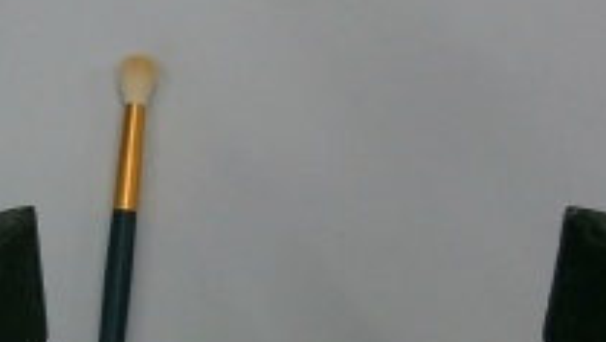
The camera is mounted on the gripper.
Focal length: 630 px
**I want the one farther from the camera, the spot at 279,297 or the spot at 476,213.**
The spot at 476,213.

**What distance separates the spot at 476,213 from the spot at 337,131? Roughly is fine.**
Approximately 6 centimeters.

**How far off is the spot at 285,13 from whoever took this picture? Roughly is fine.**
Approximately 23 centimeters.

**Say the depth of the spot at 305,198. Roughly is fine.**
Approximately 21 centimeters.

